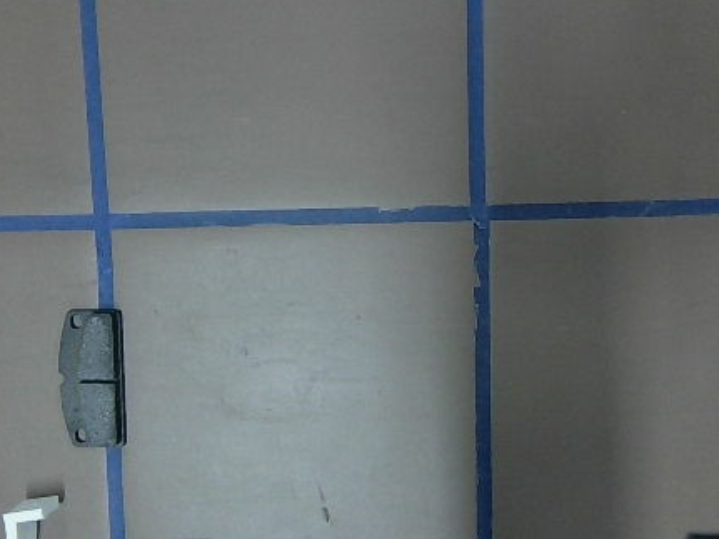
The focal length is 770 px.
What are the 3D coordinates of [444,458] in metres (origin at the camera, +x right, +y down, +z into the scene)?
(0.055, 0.122, 0.498)

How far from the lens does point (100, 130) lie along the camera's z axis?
0.496 metres

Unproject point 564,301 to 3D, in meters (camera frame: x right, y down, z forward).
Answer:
(0.130, 0.020, 0.485)

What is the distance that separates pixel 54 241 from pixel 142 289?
0.064 m

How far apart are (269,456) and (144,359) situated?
10.3cm

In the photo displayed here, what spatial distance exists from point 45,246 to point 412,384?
0.252 meters

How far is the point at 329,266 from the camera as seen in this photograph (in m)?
0.493

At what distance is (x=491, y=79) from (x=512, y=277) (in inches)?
4.89

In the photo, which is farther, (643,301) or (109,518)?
(109,518)

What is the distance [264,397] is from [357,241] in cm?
11.9

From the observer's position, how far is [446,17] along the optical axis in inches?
18.75

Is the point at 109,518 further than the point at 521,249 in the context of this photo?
Yes

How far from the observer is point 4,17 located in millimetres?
494

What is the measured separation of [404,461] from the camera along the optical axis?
0.500 m

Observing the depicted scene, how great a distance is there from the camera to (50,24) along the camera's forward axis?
1.615 feet

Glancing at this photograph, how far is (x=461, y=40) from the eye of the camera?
1.564 ft

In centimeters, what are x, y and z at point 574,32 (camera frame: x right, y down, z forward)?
(13.2, -14.5, 47.2)

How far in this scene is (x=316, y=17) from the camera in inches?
18.96

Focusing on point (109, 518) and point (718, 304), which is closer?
point (718, 304)

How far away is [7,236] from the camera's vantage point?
1.657ft

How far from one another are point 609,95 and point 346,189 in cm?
17.3
